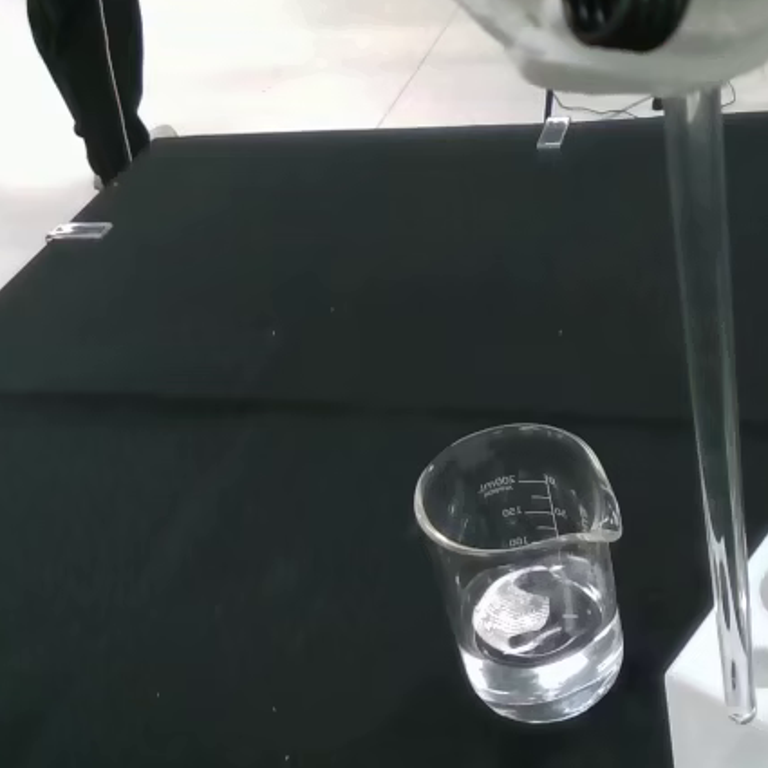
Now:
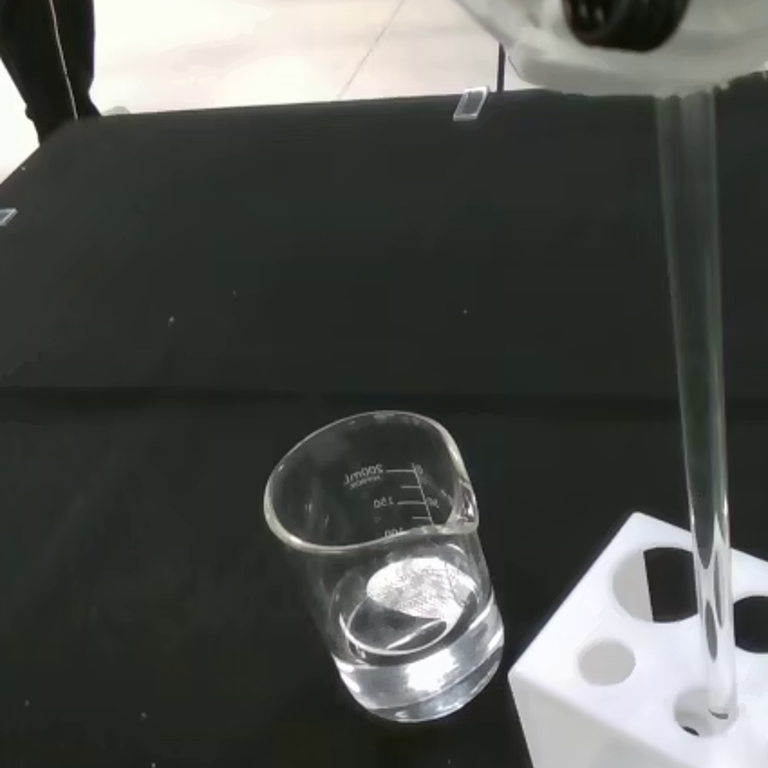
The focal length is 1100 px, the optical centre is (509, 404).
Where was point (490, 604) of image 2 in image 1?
[616, 613]
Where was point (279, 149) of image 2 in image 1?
[365, 171]
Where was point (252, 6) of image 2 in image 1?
[294, 30]
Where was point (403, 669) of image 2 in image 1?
[534, 671]
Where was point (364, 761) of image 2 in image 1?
[492, 760]
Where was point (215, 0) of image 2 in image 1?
[259, 24]
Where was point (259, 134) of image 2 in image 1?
[345, 157]
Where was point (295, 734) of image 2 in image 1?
[422, 732]
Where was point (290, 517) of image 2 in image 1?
[435, 517]
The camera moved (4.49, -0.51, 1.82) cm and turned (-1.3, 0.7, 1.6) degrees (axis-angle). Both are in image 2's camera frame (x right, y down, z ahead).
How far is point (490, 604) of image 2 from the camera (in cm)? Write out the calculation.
In image 1: (616, 613)
Lens distortion: small
Corrected for the turn = (616, 613) rotated by (1.3, -0.7, -1.6) degrees = (607, 584)
Shift in x = 607 − 490 = 117 px
Pixels from centre = 607 − 509 = 98 px
Depth = (focal length × move right − pixels from centre × move ahead) ÷ shift = (1100 × 4.49 − 98 × 1.82) ÷ 117 = (4939 − 178.36) ÷ 117 = 4760.64 ÷ 117 = 40.7 cm
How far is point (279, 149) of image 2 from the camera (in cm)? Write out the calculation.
In image 1: (365, 171)
Lens distortion: small
Corrected for the turn = (365, 171) rotated by (1.3, -0.7, -1.6) degrees = (344, 149)
Shift in x = 344 − 279 = 65 px
Pixels from centre = 344 − 509 = -165 px
Depth = (focal length × move right − pixels from centre × move ahead) ÷ shift = (1100 × 4.49 − (-165) × 1.82) ÷ 65 = (4939 − (-300.3)) ÷ 65 = 5239.3 ÷ 65 = 80.6 cm
